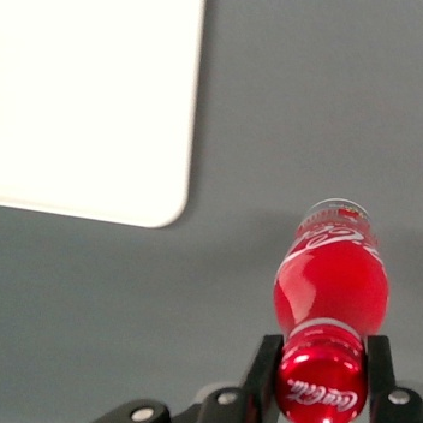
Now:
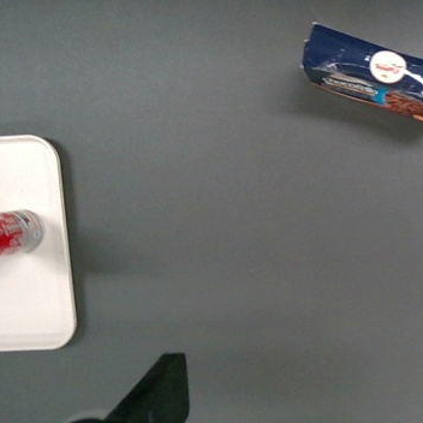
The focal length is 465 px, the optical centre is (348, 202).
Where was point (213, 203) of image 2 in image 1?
[410, 64]
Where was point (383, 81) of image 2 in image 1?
out of view
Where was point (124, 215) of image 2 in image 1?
[281, 56]
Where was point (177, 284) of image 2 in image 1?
[334, 166]
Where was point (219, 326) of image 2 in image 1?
[377, 233]
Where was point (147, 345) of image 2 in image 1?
[274, 241]
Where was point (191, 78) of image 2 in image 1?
out of view
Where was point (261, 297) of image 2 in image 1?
out of view
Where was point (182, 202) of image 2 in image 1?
[367, 54]
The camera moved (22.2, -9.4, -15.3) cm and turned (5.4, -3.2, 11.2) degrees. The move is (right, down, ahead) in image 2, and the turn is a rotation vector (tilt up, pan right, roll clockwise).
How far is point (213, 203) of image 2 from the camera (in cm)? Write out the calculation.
In image 1: (410, 64)
Lens distortion: small
With the camera's turn undone = (410, 64) rotated by (-5.4, 3.2, -11.2) degrees = (411, 98)
Shift in x = 411 - 213 = 198 px
Pixels from centre = 411 - 348 = 63 px
Depth = (focal length × move right - pixels from centre × move ahead) / shift = (465 × 22.2 - 63 × (-15.3)) / 198 = (10323 - (-963.9)) / 198 = 11286.9 / 198 = 57.0 cm
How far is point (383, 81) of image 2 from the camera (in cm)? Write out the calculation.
In image 1: out of view, so can't triangulate
Depth by eye ≈ 43.2 cm
